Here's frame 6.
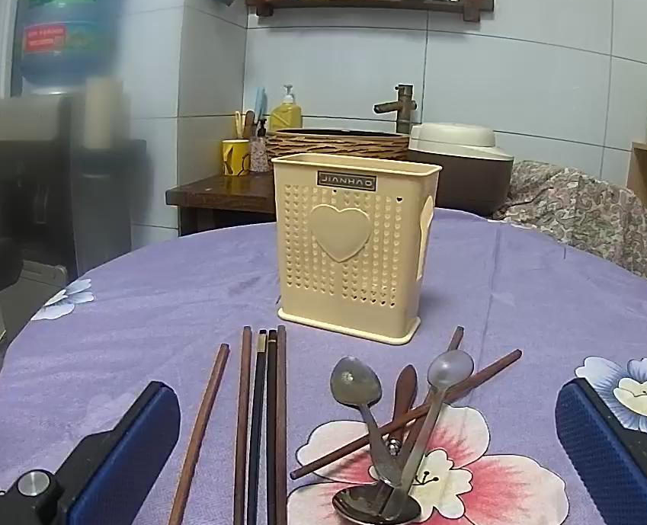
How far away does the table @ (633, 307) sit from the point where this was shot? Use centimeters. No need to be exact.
47 cm

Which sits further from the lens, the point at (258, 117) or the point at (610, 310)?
The point at (258, 117)

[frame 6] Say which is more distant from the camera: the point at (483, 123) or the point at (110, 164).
The point at (483, 123)

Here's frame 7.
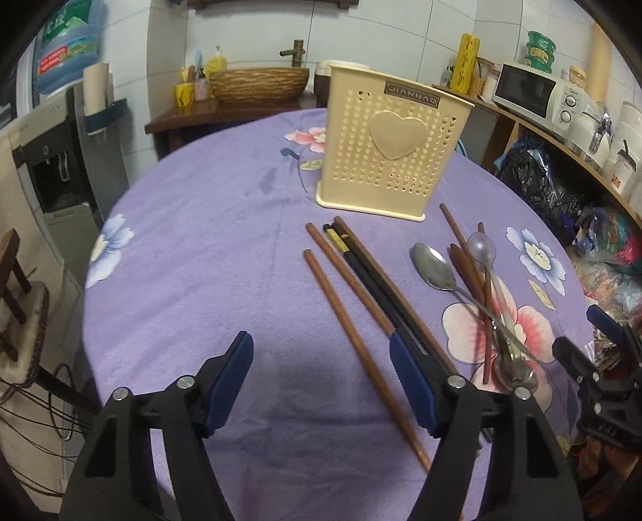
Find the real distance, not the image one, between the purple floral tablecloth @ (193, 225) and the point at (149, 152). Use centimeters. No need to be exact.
82 cm

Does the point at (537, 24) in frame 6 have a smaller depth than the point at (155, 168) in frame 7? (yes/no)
No

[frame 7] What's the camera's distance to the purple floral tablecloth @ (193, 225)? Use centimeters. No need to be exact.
23 cm

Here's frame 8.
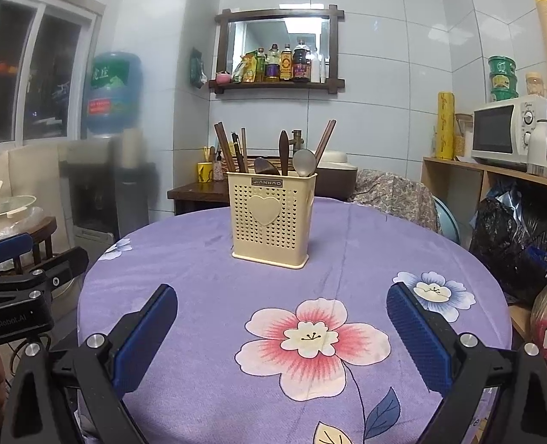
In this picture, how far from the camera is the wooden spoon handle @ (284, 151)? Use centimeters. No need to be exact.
38 cm

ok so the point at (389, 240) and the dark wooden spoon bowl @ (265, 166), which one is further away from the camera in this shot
The point at (389, 240)

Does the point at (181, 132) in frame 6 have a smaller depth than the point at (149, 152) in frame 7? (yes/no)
No

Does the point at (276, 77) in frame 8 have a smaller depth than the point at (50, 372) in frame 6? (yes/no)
No

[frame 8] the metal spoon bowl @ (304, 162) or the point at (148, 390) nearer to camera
The point at (148, 390)

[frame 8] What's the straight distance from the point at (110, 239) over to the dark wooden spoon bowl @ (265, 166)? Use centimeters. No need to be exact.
93 cm

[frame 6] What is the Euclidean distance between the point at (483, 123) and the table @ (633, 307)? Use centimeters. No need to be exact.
100 cm

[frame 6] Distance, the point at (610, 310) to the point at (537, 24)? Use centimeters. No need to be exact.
112 cm

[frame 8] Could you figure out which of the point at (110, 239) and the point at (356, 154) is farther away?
The point at (356, 154)

